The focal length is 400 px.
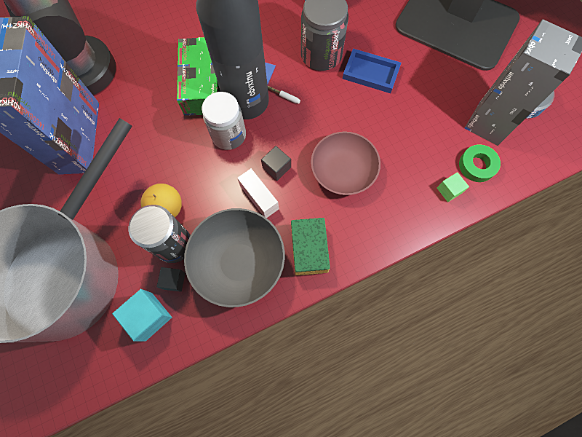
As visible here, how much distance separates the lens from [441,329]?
1.396m

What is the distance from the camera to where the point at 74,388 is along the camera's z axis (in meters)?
0.633

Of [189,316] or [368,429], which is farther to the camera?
[368,429]

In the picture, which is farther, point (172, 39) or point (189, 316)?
point (172, 39)

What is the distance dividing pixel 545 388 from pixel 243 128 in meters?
1.334

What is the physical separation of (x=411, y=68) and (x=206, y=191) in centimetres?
47.4

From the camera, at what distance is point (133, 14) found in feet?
2.801

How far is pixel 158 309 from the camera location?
62.5 centimetres

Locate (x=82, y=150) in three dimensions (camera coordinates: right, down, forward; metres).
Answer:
(-0.372, -0.121, 0.716)

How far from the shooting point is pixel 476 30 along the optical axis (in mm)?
818

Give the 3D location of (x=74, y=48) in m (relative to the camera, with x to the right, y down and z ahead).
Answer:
(-0.376, -0.295, 0.696)

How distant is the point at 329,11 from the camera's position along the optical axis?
2.287 feet

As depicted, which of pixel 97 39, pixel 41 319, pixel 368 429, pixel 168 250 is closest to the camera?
pixel 168 250

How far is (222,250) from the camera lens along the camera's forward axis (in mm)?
692

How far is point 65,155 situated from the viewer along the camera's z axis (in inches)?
26.53

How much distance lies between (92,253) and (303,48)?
0.525 meters

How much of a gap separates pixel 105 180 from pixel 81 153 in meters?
0.061

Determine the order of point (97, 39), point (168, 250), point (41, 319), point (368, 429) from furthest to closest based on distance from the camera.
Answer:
point (368, 429)
point (97, 39)
point (41, 319)
point (168, 250)

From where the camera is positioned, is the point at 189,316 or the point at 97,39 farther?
the point at 97,39

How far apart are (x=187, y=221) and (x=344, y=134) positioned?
1.063 ft

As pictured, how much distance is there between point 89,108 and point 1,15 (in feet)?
1.151

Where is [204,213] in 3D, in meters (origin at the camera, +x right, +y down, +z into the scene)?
(-0.156, -0.008, 0.718)

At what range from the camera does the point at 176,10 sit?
0.855 metres
